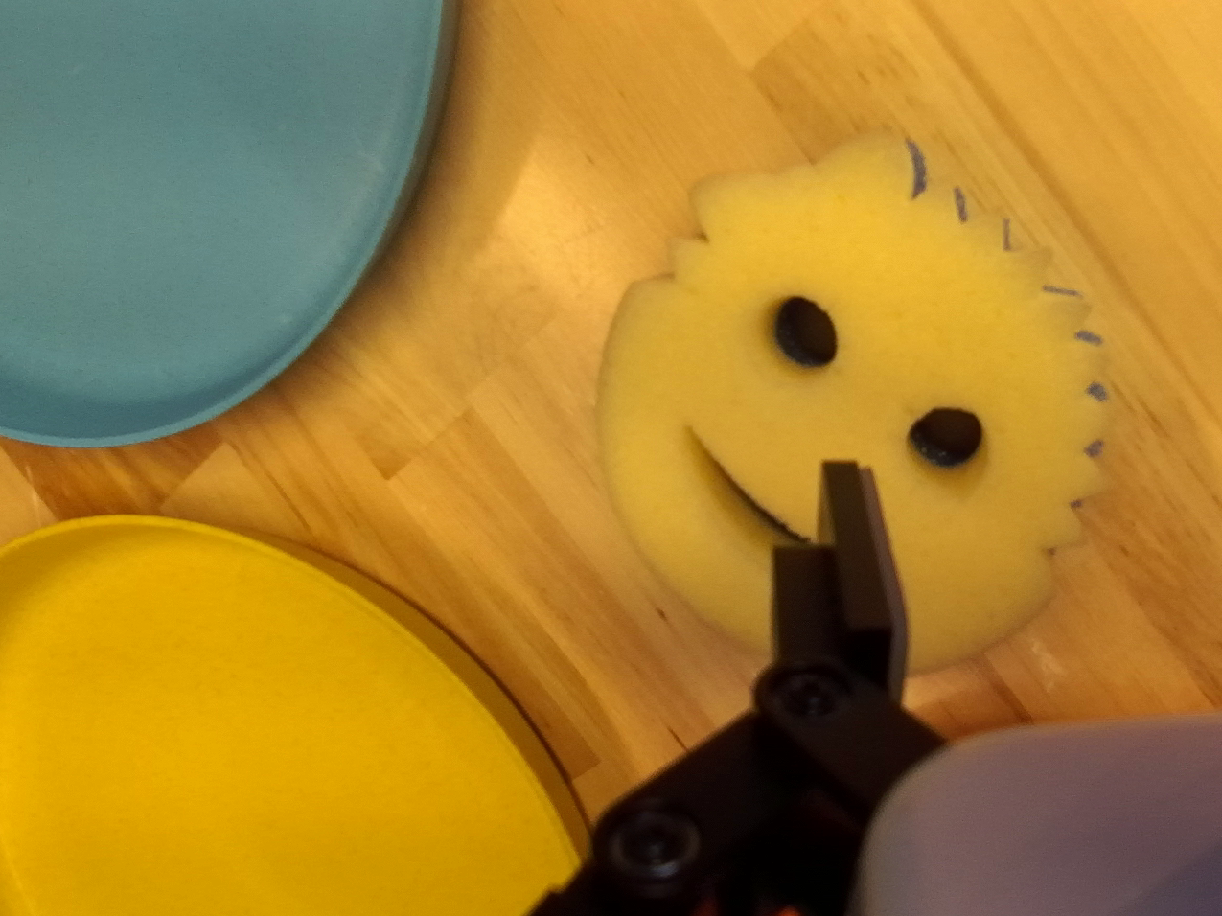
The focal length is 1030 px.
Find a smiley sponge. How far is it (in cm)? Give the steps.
Position in the image: (852, 333)
Opposite edges: (672, 265), (1050, 582)
Size in the image = sqrt((1050 - 672)^2 + (582 - 265)^2) = 493 px
True size ≈ 10.1 cm
Distance from the camera = focal length * true size / size in the image = 1030 * 10.1 / 493 = 21.1 cm
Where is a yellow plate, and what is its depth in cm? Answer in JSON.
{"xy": [239, 808], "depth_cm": 32.0}
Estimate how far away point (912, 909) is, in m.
0.068
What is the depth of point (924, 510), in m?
0.212
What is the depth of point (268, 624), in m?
0.297
